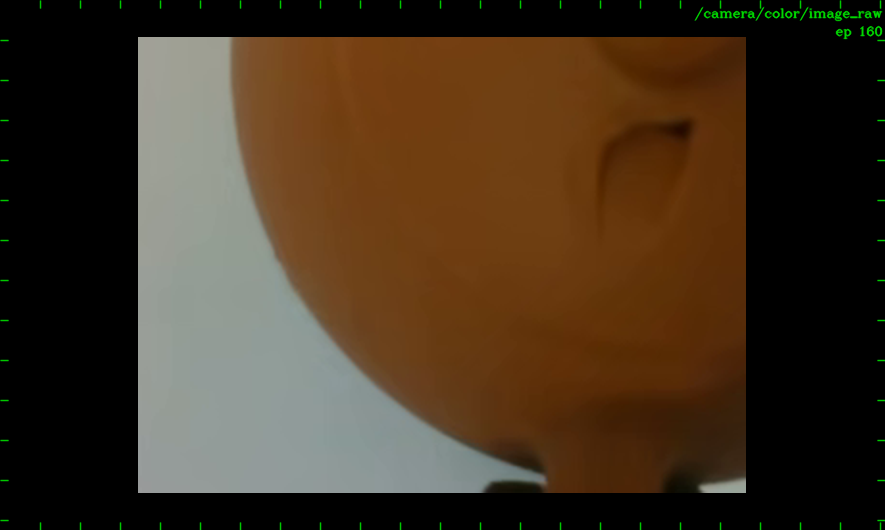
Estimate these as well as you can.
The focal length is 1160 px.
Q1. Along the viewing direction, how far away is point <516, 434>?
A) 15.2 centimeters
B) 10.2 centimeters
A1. B) 10.2 centimeters

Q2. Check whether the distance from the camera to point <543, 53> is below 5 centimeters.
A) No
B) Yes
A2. A) No

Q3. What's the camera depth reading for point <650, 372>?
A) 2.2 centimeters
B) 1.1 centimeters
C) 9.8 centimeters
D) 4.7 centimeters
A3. C) 9.8 centimeters

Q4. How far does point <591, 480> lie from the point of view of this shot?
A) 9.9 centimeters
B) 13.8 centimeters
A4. A) 9.9 centimeters

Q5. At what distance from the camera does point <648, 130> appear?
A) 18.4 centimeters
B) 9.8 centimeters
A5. B) 9.8 centimeters

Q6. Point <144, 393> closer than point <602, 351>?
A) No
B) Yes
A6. A) No

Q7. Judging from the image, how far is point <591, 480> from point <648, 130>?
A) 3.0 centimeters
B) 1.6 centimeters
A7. A) 3.0 centimeters

